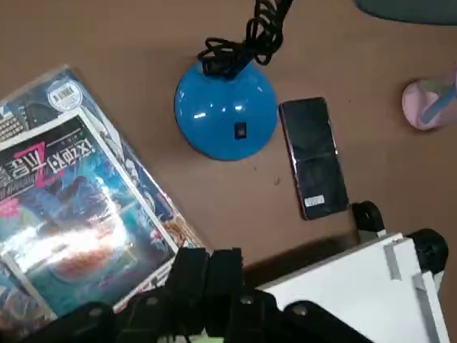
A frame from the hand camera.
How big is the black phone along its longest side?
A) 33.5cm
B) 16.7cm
B

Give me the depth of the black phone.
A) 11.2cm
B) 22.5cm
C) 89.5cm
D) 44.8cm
D

